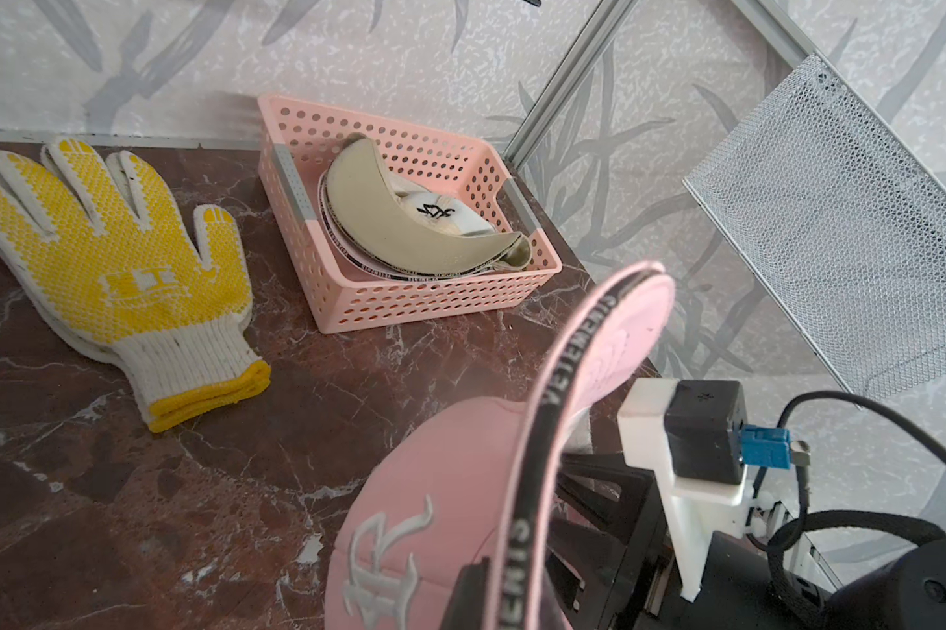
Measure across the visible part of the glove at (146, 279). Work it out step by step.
Real size ~ 23.8 cm
Opposite edges: (43, 147), (241, 400)
Size in pixels = sqrt((241 - 43)**2 + (400 - 147)**2) = 321 px
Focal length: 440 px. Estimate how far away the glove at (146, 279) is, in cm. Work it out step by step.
Depth = focal length * real size / size in pixels = 440 * 23.8 / 321 = 32.6 cm
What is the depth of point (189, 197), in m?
0.395
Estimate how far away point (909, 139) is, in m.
0.522
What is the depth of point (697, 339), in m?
0.730
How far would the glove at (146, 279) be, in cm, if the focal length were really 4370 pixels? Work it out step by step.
Depth = focal length * real size / size in pixels = 4370 * 23.8 / 321 = 324.0 cm
